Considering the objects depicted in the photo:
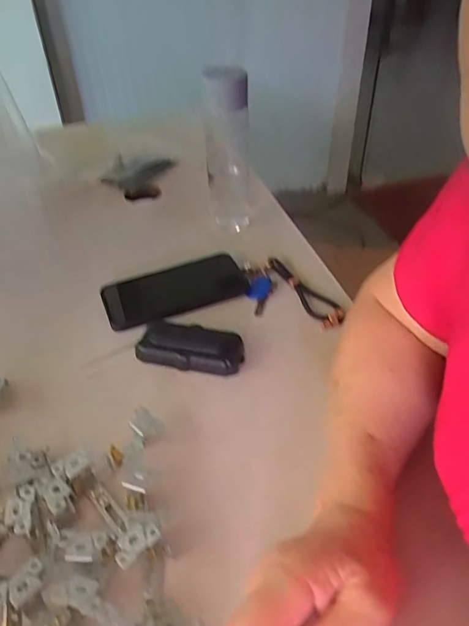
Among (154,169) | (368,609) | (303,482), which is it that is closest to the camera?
(368,609)

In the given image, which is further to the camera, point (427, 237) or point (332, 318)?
point (332, 318)

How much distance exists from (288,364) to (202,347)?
8.9 centimetres

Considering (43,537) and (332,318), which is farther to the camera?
(332,318)

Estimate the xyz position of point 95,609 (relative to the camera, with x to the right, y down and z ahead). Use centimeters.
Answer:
(-8.8, 18.8, 30.6)

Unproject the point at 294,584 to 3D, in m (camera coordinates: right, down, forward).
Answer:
(0.032, 0.143, 0.254)

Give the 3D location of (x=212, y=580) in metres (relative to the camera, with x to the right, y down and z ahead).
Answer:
(-0.016, 0.187, 0.338)

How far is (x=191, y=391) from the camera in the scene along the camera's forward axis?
18.67 inches

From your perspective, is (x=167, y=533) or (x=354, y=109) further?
(x=354, y=109)

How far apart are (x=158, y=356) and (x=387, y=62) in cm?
201.2

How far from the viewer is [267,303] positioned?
22.00 inches

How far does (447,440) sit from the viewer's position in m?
0.29

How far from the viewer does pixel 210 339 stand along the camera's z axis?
49.3 centimetres

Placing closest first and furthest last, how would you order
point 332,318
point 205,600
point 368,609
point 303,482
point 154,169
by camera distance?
point 368,609
point 205,600
point 303,482
point 332,318
point 154,169

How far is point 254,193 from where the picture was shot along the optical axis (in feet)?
2.23

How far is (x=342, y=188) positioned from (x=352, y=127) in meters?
0.27

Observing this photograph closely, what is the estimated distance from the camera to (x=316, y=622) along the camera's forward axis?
0.837ft

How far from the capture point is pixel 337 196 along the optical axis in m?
2.26

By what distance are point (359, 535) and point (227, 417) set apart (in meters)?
0.18

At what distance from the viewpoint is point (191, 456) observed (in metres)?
0.41

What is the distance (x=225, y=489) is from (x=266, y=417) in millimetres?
80

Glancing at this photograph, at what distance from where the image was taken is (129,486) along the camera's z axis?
14.59 inches

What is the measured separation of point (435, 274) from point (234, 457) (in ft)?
0.72
